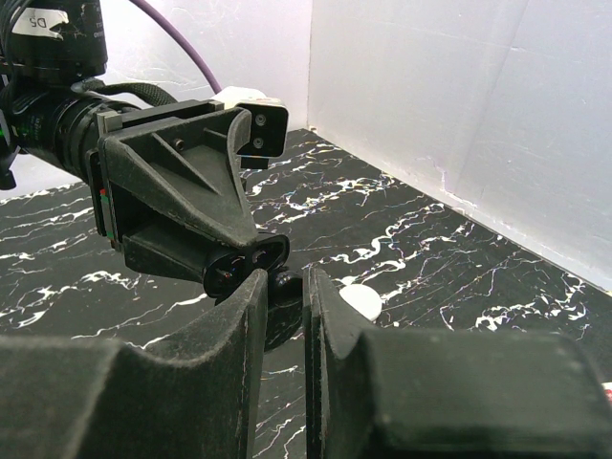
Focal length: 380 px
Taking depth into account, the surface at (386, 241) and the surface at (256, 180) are 253mm apart.
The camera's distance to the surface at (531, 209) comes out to 540mm.
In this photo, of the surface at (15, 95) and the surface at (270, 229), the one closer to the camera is the surface at (15, 95).
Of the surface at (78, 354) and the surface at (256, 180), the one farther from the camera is the surface at (256, 180).
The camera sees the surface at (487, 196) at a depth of 588mm.
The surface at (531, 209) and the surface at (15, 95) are 593mm apart.
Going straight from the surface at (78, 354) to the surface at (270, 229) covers 500mm.
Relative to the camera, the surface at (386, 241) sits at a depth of 525mm.
